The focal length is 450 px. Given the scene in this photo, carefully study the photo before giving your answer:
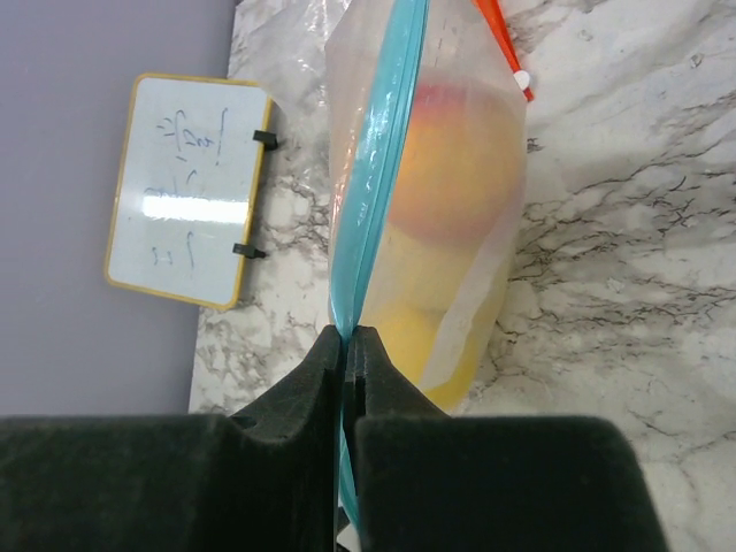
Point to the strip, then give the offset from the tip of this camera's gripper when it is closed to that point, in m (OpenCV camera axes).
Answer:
(373, 196), offset (0.008, -0.042, -0.018)

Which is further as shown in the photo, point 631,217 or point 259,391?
point 259,391

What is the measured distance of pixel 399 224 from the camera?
0.22m

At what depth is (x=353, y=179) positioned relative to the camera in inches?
5.23

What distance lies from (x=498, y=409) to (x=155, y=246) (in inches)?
19.51

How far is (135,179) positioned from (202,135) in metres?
0.12

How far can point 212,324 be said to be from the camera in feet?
2.25

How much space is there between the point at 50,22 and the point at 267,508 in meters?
0.78

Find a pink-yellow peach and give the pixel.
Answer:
(460, 174)

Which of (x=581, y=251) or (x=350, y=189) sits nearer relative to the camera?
(x=350, y=189)

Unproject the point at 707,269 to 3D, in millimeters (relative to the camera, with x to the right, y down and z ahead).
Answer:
(196, -5, 259)

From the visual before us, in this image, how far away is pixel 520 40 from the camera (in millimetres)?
360

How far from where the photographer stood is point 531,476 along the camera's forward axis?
0.03 meters

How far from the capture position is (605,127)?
0.31 meters

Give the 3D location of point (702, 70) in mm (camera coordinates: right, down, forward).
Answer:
(201, -125, 270)

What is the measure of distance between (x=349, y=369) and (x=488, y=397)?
0.27 meters

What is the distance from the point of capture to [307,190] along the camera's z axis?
0.54 m

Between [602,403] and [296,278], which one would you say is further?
[296,278]

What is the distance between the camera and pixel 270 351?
568mm
